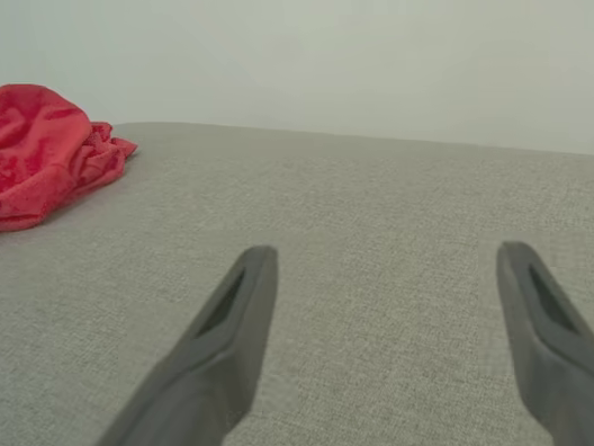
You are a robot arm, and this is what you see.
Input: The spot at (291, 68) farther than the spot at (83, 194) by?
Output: 24.0 centimetres
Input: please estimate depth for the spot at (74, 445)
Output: 24.1 centimetres
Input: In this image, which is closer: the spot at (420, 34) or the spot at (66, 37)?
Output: the spot at (420, 34)
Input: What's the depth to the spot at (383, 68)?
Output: 62.7 centimetres
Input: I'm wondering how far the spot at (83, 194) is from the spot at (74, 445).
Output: 25.5 centimetres
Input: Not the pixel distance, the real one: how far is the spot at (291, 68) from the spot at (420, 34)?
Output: 17.9 centimetres
